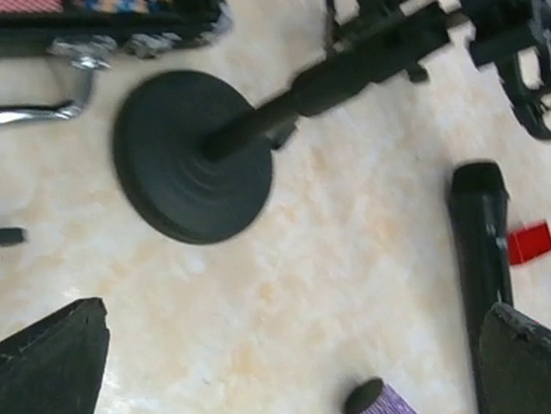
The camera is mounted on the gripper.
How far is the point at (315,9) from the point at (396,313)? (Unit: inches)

about 9.7 in

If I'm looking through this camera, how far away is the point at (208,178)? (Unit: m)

about 0.392 m

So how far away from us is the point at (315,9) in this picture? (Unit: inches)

about 20.3 in

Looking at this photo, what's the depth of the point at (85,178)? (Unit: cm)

about 36.0 cm

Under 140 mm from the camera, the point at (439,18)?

no

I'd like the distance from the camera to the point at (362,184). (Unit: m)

about 0.502 m

